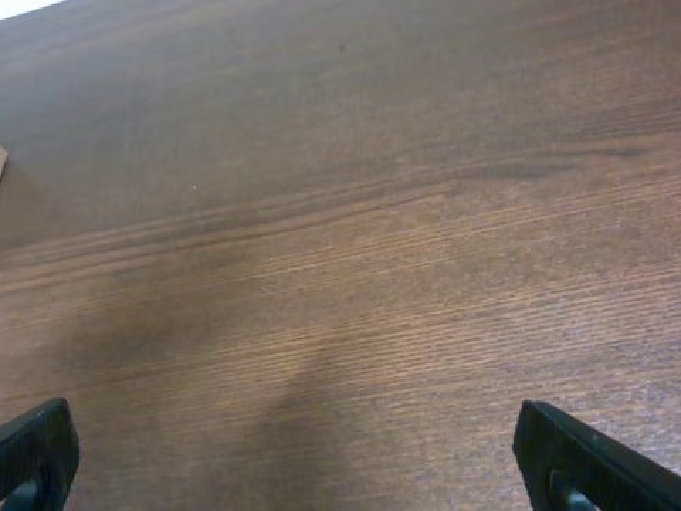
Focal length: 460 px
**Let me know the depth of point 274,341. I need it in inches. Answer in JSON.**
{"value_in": 8.9}

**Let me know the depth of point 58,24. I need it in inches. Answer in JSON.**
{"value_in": 18.5}

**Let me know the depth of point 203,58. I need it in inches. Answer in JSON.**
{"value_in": 15.0}

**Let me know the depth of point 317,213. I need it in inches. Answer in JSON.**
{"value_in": 10.5}

